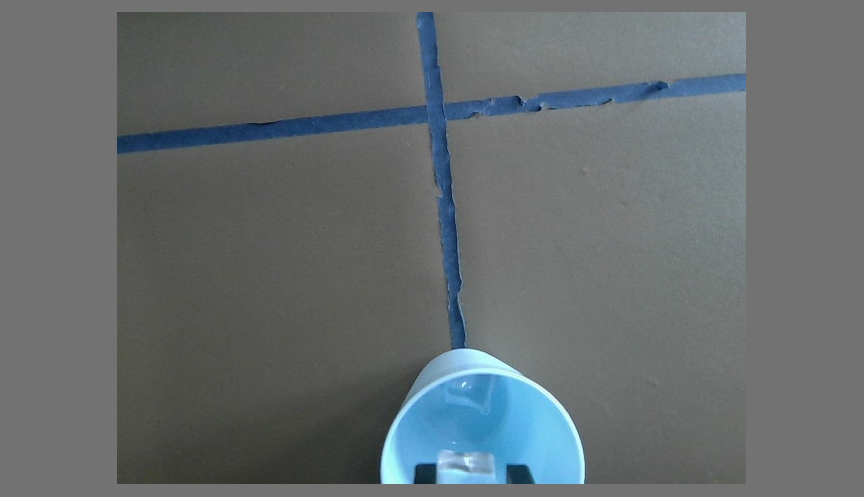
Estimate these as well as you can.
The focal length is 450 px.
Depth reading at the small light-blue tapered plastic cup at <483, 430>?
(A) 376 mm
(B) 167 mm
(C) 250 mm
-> C
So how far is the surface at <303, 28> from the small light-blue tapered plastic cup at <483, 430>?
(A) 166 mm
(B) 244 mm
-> B
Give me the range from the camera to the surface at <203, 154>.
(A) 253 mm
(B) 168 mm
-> A
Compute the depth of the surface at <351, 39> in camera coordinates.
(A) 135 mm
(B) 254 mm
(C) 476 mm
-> B
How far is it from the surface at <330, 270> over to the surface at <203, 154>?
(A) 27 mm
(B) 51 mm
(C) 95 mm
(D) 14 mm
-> C
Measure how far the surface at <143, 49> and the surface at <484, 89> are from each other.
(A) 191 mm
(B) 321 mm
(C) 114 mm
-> A
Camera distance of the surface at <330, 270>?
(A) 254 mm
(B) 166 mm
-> A
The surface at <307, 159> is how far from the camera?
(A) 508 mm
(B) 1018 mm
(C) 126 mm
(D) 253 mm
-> D
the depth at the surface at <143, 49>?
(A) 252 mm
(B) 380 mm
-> A
